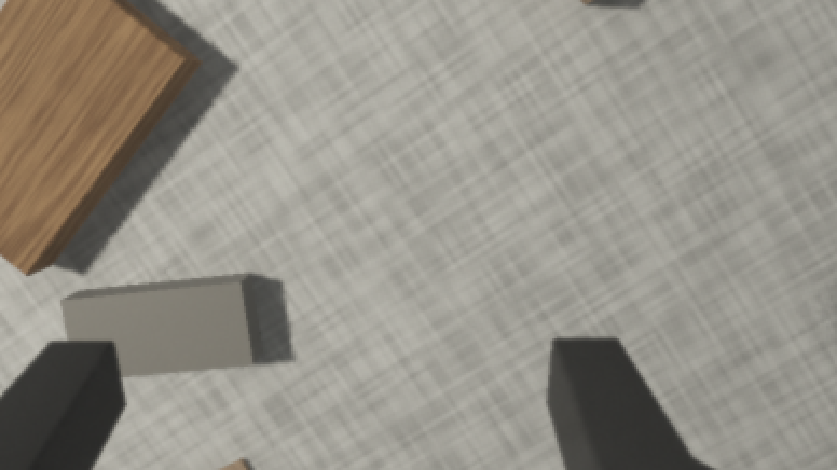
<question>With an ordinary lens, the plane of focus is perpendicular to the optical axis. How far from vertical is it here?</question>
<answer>Approx. 79 deg</answer>
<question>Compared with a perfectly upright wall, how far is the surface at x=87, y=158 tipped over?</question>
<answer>Approx. 90 deg</answer>
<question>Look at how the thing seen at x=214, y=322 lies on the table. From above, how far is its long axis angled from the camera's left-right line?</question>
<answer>Approx. 6 deg</answer>
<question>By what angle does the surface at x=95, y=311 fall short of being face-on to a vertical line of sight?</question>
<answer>Approx. 0 deg</answer>
